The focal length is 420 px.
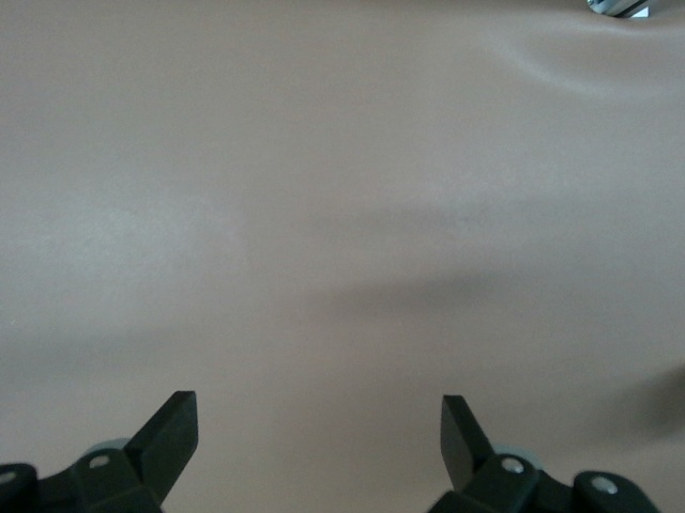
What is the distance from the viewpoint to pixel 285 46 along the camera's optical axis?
0.408 metres

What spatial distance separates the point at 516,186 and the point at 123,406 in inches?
18.63

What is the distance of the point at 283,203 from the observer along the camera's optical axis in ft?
1.383

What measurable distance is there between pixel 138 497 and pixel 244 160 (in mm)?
366

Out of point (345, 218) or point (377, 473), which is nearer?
point (345, 218)

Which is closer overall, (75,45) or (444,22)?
(75,45)

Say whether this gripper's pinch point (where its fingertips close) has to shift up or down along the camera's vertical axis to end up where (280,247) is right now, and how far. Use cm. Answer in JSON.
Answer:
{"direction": "up", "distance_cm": 7.6}

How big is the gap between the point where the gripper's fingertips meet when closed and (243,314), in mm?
278

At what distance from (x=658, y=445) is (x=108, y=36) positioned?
76.1 cm

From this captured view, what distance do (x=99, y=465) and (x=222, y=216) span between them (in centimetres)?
33.3

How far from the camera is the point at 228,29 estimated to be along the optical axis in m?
0.400

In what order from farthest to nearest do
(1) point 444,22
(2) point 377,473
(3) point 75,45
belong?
1. (2) point 377,473
2. (1) point 444,22
3. (3) point 75,45

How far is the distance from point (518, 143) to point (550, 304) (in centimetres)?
18.4

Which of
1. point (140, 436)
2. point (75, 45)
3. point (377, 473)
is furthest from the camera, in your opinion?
point (377, 473)

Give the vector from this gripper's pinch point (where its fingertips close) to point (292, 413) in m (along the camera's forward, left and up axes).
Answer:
(0.276, 0.046, -0.100)

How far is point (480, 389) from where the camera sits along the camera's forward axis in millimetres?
468

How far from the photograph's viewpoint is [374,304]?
0.443 m

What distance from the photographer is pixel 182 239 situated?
411 millimetres

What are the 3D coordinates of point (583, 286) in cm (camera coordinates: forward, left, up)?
(47.6, -27.5, -3.0)

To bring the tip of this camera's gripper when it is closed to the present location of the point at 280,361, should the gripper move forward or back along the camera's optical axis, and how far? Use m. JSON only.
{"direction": "forward", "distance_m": 0.270}

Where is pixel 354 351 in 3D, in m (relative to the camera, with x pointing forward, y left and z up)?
(0.444, -0.010, -0.096)

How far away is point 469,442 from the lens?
0.387 feet

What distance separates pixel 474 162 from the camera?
445mm

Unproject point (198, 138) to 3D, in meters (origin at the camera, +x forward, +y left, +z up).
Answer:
(0.405, 0.144, 0.120)

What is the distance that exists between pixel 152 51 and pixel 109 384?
329mm

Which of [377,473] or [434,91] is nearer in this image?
[434,91]

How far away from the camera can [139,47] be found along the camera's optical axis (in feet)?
1.281
